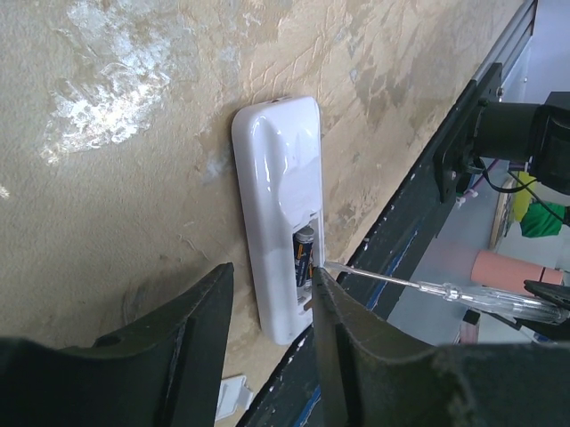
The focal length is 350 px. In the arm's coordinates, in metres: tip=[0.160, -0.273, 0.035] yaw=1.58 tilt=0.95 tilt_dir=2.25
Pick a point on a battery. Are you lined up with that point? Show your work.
Battery: pixel (304, 237)
Going straight down, the gripper lands at: (229, 255)
Gap right in the image ~ 0.030 m
Gap up in the image ~ 0.006 m
Image right, in the arm's axes = (cos(yaw), sin(yaw)) = (cos(1.58), sin(1.58)) = (-0.009, 1.000)
Image up, in the arm's axes = (-sin(yaw), cos(yaw)) = (-1.000, -0.009)
Move = gap right * image right + gap up * image up = 0.030 * (-0.009, 1.000) + 0.006 * (-1.000, -0.009) = (-0.006, 0.030) m
New position = tip + move = (0.160, -0.273) + (-0.006, 0.030) = (0.154, -0.243) m
Length of the move = sqrt((-0.006)**2 + 0.030**2) = 0.031 m
Lined up (within 0.02 m)? 0.031 >= 0.02, so no
